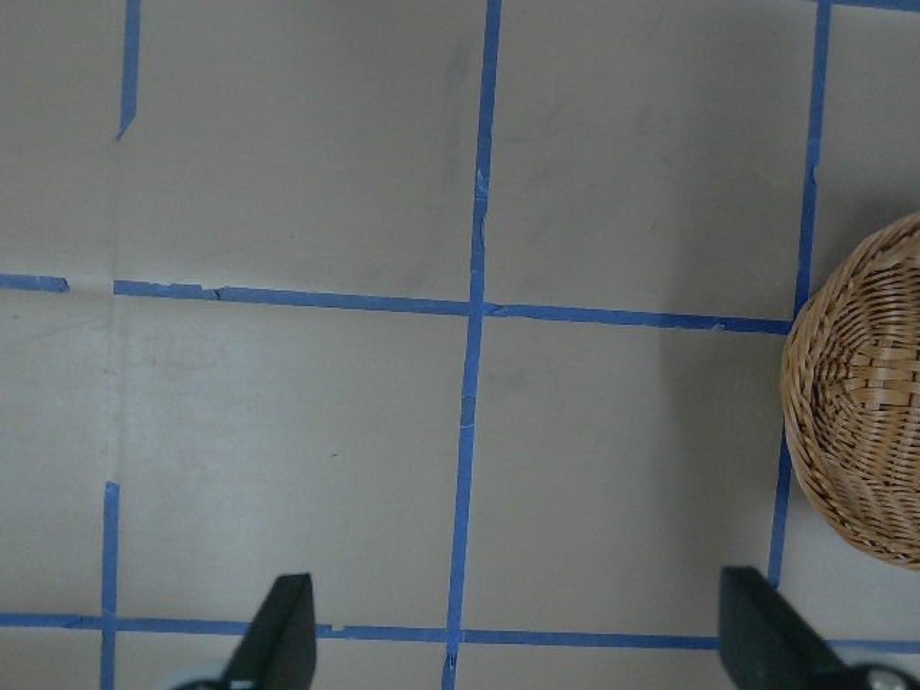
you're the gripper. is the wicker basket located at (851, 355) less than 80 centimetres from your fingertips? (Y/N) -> Y.
